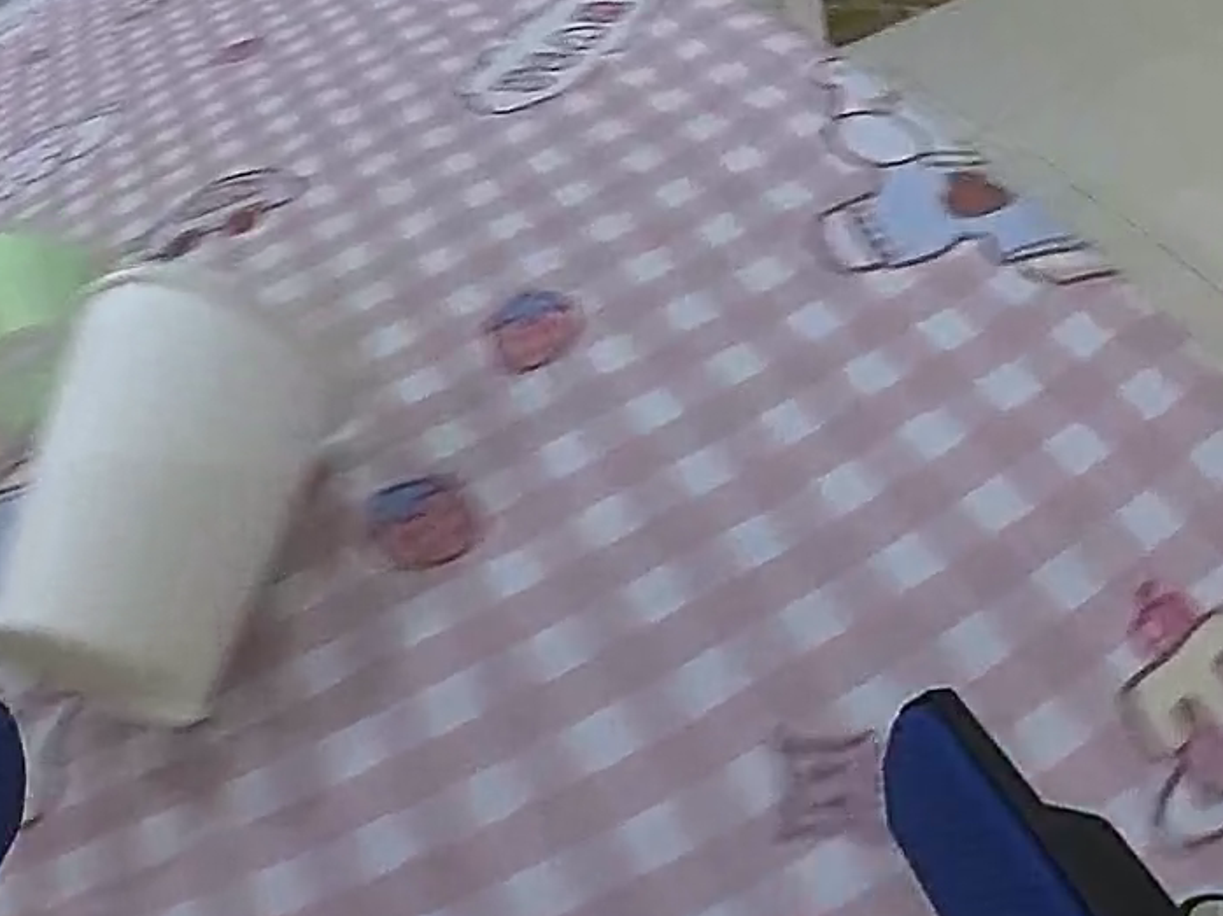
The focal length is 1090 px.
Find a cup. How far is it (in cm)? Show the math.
Pixel: (195, 415)
Edge pixels: (63, 691), (240, 296)
Span in pixels = sqrt((240 - 63)**2 + (691 - 296)**2) = 433 px
Actual span ~ 9.6 cm
Distance from the camera = focal length * actual span / span in pixels = 1090 * 9.6 / 433 = 24.2 cm
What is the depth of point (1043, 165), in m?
1.353
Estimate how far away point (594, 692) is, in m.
0.212
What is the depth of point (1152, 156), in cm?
128.6
